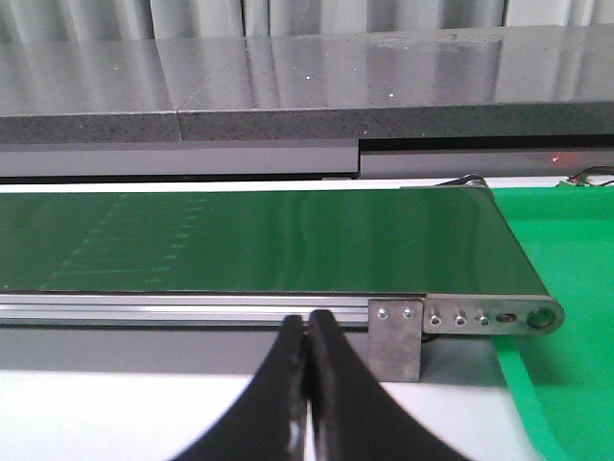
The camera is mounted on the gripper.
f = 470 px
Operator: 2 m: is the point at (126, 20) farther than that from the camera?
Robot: No
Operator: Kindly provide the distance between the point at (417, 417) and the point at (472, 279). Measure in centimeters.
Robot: The distance is about 9 cm.
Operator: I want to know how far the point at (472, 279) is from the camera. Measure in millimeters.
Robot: Depth: 299 mm.
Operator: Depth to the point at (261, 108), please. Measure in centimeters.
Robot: About 57 cm from the camera.
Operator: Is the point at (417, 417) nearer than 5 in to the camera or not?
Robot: No
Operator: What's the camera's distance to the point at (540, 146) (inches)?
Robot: That's 23 in.
